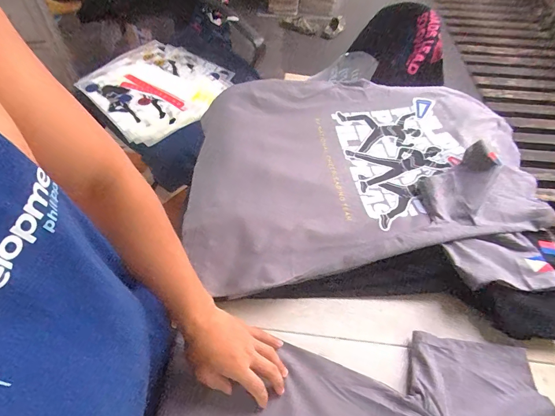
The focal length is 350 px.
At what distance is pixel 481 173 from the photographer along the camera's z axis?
2.304ft

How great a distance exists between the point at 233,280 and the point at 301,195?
229 millimetres

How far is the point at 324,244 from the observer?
62.7cm

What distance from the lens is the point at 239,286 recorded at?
1.859ft

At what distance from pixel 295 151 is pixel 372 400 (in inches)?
19.44

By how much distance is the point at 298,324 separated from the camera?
0.574m

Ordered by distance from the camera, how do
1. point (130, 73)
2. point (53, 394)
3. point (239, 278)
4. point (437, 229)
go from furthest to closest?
point (130, 73) → point (437, 229) → point (239, 278) → point (53, 394)

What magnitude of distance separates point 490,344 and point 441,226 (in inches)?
7.86

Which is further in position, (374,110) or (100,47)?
(100,47)

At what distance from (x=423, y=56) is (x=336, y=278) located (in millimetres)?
842

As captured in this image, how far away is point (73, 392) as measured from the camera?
25.6 cm

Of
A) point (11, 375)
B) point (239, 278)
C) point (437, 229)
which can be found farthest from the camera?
point (437, 229)

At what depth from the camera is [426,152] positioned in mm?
792

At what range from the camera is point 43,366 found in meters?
0.225

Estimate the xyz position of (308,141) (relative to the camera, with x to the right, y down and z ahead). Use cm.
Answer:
(6.9, -15.1, 80.8)

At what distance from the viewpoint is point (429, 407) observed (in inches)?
19.96

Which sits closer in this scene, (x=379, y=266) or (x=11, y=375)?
(x=11, y=375)

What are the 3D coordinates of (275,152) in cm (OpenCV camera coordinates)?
(-0.6, -12.2, 77.4)

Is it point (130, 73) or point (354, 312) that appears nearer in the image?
point (354, 312)

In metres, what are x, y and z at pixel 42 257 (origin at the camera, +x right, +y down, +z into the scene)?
(-0.158, 0.034, 0.226)

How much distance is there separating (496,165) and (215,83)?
100.4 centimetres

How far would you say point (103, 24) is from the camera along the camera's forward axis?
6.860 ft

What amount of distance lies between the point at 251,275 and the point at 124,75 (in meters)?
1.081
